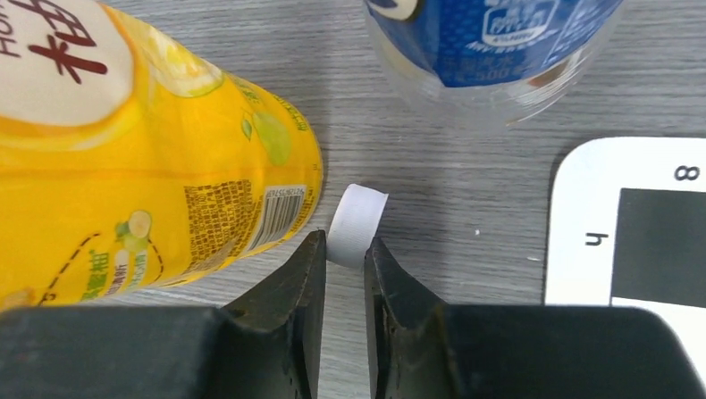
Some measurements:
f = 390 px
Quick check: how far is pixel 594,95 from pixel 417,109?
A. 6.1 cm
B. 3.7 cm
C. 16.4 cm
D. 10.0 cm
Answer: A
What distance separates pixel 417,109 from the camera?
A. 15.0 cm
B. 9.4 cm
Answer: A
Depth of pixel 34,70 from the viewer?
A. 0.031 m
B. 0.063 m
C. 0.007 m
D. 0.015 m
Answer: B
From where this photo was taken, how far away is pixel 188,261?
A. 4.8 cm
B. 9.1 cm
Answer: B
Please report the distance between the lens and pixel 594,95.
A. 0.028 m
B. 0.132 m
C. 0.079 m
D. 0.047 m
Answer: B
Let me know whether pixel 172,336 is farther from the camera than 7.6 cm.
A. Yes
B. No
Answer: B
